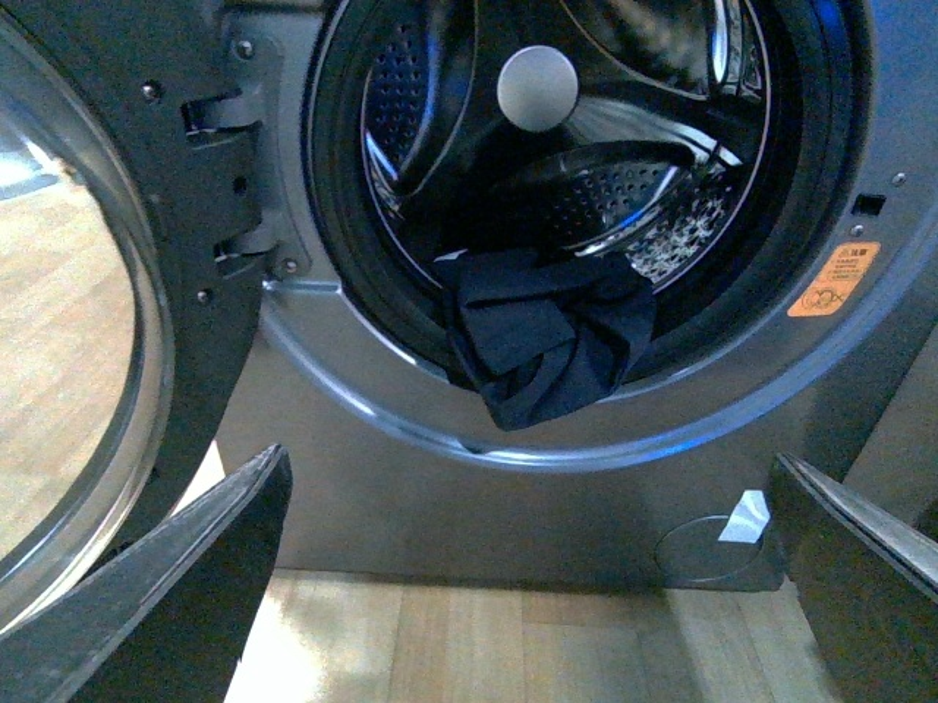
how far is the clothes at <545, 341> in front of gripper along the direction its pointing
Use inches. 13
